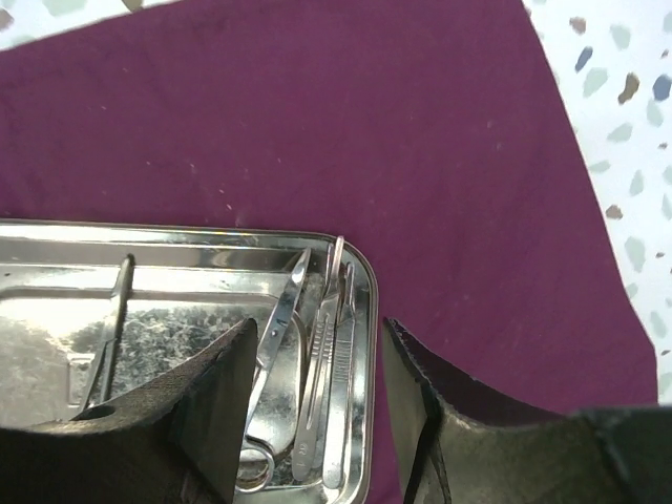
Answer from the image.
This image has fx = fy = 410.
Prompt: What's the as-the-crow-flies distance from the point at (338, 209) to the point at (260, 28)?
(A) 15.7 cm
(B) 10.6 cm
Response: B

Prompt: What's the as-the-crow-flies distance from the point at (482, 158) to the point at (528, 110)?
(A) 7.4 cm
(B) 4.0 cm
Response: B

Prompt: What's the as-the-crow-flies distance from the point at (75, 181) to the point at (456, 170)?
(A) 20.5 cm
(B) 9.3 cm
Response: A

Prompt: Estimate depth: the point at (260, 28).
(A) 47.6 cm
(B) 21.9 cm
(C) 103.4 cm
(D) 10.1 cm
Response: B

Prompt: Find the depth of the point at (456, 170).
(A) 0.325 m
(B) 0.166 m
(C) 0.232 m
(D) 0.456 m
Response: C

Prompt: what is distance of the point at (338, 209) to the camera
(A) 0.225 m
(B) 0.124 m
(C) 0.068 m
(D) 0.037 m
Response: A

